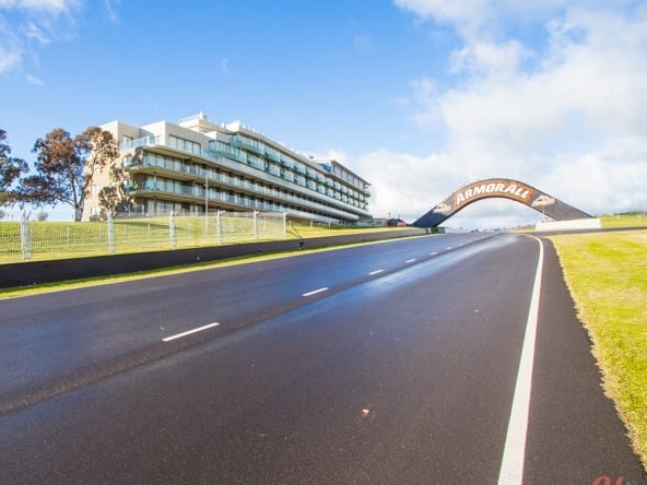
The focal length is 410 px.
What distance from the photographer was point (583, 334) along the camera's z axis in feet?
20.6

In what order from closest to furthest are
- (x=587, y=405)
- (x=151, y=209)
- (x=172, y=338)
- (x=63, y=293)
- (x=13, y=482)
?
(x=13, y=482)
(x=587, y=405)
(x=172, y=338)
(x=63, y=293)
(x=151, y=209)

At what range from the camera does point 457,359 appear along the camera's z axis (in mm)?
5009

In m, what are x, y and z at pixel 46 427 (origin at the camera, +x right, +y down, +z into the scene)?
(-2.29, 1.53, 3.14)

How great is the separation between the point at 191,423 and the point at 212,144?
205ft

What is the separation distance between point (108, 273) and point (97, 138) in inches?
1584

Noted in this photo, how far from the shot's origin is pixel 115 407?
138 inches

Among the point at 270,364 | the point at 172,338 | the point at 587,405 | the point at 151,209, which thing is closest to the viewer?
the point at 587,405

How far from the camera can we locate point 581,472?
111 inches

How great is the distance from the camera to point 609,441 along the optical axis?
10.6 feet

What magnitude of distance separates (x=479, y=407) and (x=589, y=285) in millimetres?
8835

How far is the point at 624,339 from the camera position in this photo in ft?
19.6

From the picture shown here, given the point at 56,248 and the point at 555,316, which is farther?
the point at 56,248

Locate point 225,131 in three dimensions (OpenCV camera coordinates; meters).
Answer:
(-16.89, -18.89, 67.39)

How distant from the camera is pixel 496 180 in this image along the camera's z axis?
72804 mm

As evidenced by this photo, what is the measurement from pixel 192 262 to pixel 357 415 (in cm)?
1561

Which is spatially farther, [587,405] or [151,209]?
[151,209]

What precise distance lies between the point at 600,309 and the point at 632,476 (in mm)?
6012

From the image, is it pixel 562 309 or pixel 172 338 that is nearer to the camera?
pixel 172 338

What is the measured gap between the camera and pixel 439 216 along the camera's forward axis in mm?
76355

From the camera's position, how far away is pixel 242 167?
208 feet

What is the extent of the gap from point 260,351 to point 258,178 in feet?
217

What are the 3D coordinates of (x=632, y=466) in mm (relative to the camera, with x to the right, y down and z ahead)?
(1985, 1460, 2888)
